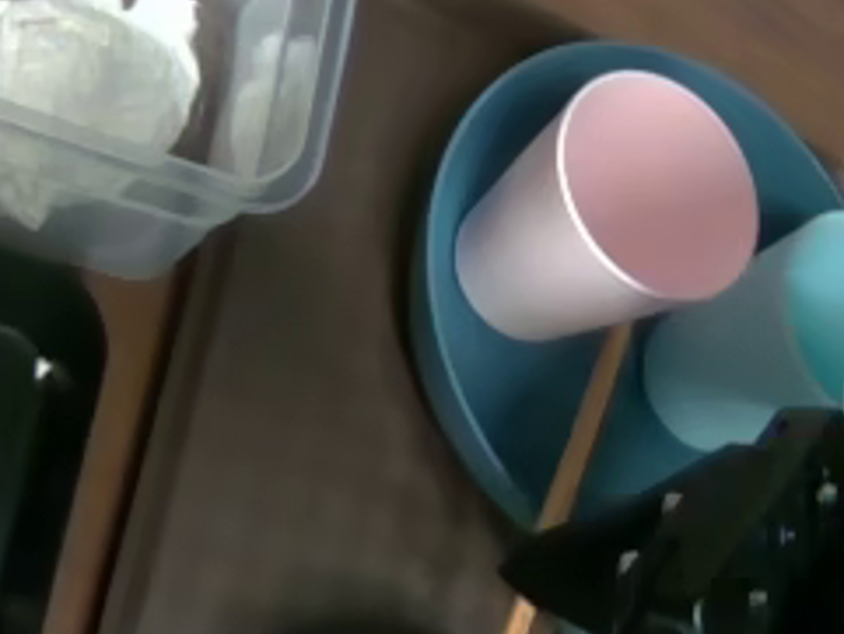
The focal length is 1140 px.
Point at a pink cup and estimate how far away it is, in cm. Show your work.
Location: (607, 232)
Edge pixels: (515, 339), (717, 120)
Size in pixels = √((717 − 515)² + (339 − 120)²) = 298 px
True size ≈ 9.7 cm
Distance = focal length × true size / size in pixels = 1140 × 9.7 / 298 = 37.1 cm
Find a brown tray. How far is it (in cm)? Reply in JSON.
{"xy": [313, 548], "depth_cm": 37.7}
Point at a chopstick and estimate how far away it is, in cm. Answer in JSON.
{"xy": [569, 471], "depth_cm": 36.6}
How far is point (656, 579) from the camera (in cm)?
24.2
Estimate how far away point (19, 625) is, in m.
0.330
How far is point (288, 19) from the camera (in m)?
0.342
